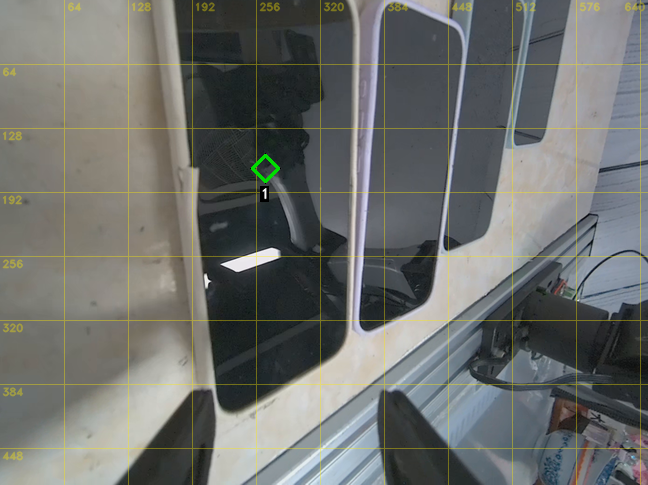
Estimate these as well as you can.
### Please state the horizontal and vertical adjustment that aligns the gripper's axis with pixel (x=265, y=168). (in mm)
left 7 / up 52

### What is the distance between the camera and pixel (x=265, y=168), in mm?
111

